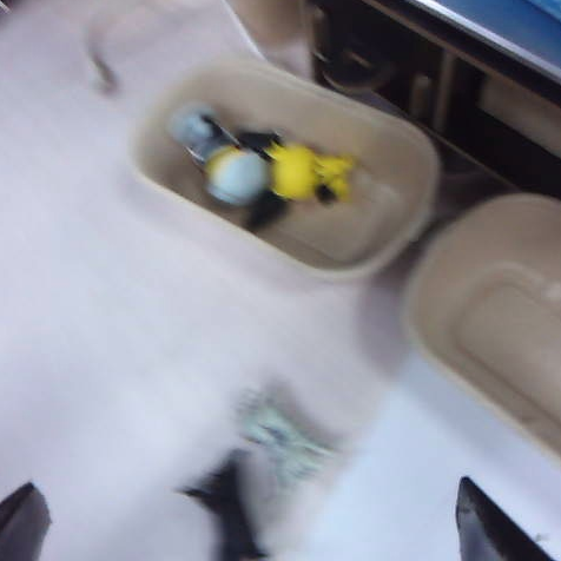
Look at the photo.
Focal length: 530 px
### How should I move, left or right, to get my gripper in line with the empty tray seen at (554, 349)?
right

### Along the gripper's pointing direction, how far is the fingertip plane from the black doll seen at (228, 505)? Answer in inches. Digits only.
4.4

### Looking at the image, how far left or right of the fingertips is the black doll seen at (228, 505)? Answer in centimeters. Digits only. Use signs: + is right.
-3.2

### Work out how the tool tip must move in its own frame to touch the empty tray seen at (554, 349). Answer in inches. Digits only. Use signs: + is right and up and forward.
5.7, -4.2, 6.8

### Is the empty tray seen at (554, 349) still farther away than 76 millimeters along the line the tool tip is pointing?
Yes.

